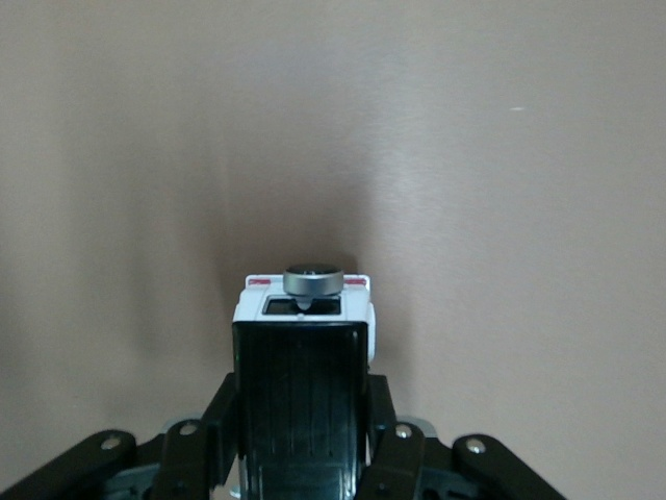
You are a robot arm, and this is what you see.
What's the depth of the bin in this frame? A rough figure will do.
I don't see the bin anywhere in the frame.
Which is closest to the camera between the point at column 121, row 474 and the point at column 303, row 336?
The point at column 121, row 474.
Depth to the plain brown desk at column 500, row 188, please. A rough figure will do.
Around 18 cm.
Locate a grey round spare wheel with one point.
column 313, row 280
How far is the point at column 354, row 259 from where the picture was taken? A rough figure will do.
18 cm from the camera.
